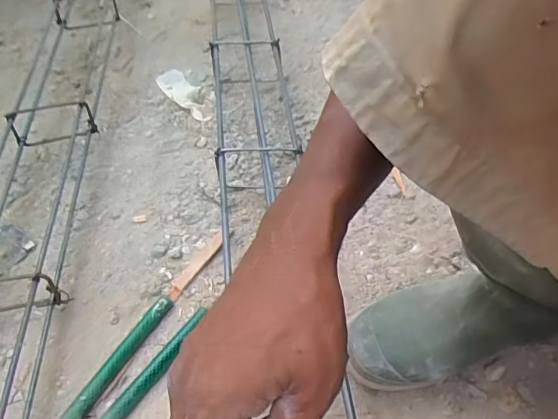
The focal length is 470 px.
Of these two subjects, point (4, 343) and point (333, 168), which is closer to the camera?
point (333, 168)

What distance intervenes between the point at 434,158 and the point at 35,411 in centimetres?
48.3

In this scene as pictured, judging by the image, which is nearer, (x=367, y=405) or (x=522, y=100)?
(x=522, y=100)

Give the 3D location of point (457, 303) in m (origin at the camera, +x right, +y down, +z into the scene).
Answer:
(0.183, 0.096, 0.482)

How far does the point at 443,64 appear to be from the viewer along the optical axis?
18.5cm

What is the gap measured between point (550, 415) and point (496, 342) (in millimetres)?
99

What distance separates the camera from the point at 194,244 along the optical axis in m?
0.631

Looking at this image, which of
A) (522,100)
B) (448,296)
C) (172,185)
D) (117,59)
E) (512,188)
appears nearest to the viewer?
(522,100)

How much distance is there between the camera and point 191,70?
2.994 ft

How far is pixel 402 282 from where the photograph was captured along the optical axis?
0.588 metres

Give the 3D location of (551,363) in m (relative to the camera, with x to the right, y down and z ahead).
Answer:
(0.298, 0.168, 0.515)

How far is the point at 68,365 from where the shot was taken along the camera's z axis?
1.710 ft

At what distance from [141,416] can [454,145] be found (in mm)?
427

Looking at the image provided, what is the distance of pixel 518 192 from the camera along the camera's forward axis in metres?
0.232

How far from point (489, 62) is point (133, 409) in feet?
1.533

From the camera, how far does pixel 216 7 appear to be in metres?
0.977

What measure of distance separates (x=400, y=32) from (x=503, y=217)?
0.117 m

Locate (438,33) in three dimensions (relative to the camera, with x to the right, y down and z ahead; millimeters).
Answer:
(61, -67, 180)

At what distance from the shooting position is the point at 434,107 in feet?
0.647

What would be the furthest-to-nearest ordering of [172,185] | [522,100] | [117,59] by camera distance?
[117,59], [172,185], [522,100]

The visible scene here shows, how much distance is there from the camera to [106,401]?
19.59 inches

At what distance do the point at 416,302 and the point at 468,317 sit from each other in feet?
0.192

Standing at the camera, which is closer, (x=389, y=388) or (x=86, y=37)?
(x=389, y=388)
